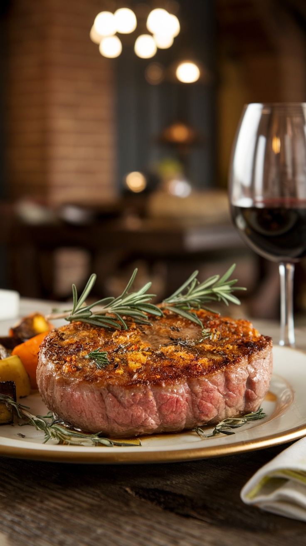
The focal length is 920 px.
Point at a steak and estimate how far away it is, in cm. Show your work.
Pixel: (155, 373)
Edges: (37, 381), (271, 365)
Apparent size = √((271 − 37)² + (381 − 365)²) = 235 px
True size ≈ 11.2 cm
Depth = focal length × true size ÷ apparent size = 920 × 11.2 ÷ 235 = 43.8 cm
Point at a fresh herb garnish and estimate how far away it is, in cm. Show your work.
Pixel: (142, 299)
Edges: (45, 318), (244, 288)
Apparent size = √((244 − 45)² + (318 − 288)²) = 201 px
True size ≈ 10.9 cm
Depth = focal length × true size ÷ apparent size = 920 × 10.9 ÷ 201 = 49.9 cm
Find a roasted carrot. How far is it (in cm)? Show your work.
Pixel: (30, 355)
Edges: (31, 337), (31, 387)
Apparent size = 387 − 337 = 50 px
True size ≈ 2.8 cm
Depth = focal length × true size ÷ apparent size = 920 × 2.8 ÷ 50 = 51.5 cm
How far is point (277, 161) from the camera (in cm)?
57.0
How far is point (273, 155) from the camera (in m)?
0.57
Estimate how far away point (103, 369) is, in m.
0.43
